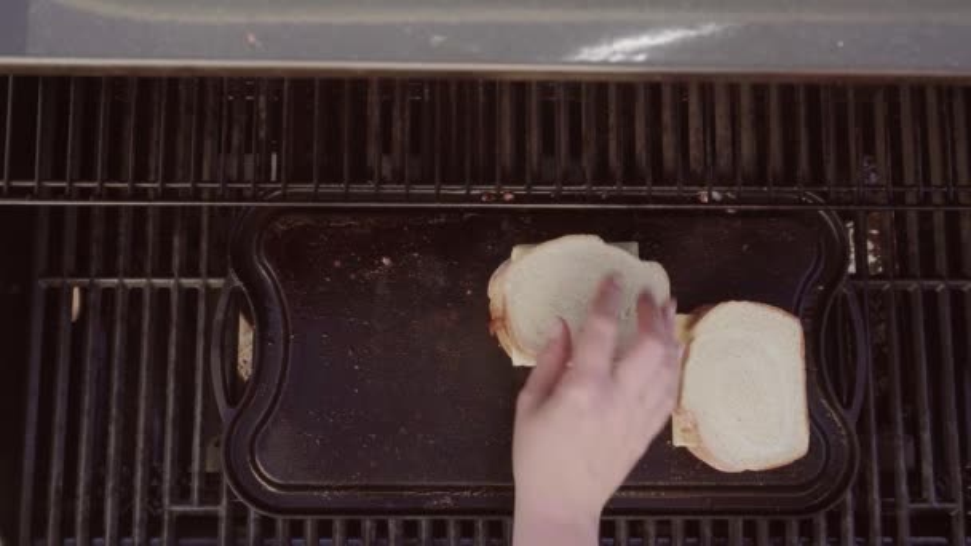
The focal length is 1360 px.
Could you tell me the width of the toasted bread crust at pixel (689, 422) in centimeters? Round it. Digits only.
10

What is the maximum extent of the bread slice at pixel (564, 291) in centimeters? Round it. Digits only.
13

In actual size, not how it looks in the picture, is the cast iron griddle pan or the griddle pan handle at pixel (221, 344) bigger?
cast iron griddle pan

